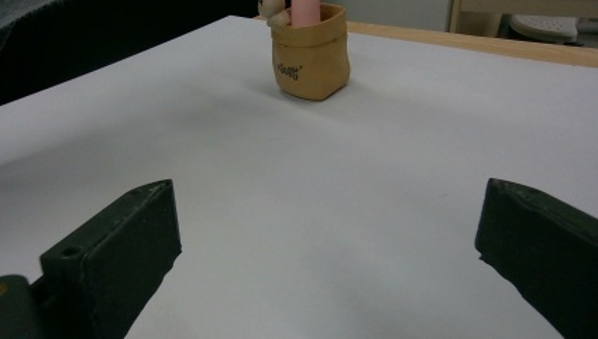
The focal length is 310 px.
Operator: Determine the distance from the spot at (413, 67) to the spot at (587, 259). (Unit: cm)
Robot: 32 cm
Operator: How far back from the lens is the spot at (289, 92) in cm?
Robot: 33 cm
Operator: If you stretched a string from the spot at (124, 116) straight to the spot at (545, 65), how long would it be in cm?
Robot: 47 cm
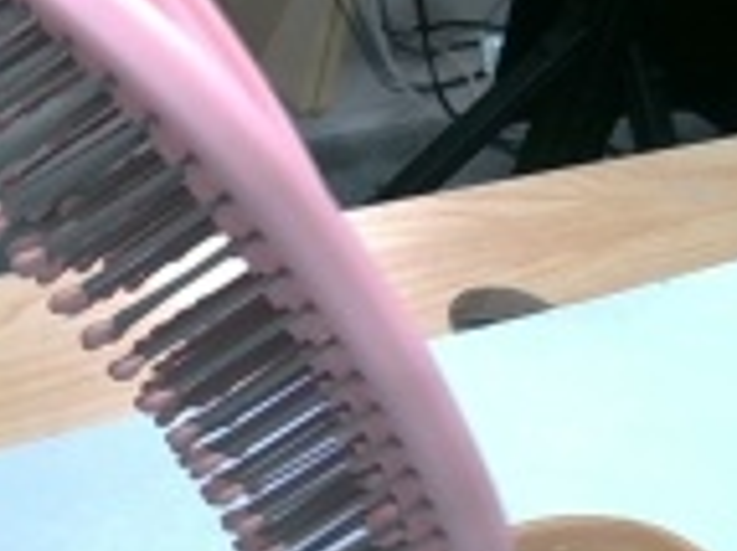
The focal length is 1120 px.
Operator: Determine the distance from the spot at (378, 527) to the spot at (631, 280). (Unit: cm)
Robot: 36 cm
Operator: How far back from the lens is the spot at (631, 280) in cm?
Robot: 47 cm
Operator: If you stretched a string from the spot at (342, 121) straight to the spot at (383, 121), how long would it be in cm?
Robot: 7 cm
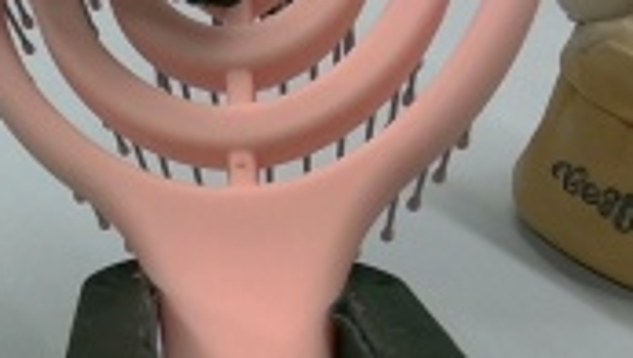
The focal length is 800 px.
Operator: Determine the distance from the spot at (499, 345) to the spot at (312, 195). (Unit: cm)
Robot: 18 cm
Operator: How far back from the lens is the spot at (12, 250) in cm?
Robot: 30 cm
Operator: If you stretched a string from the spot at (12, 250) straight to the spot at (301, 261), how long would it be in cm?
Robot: 23 cm
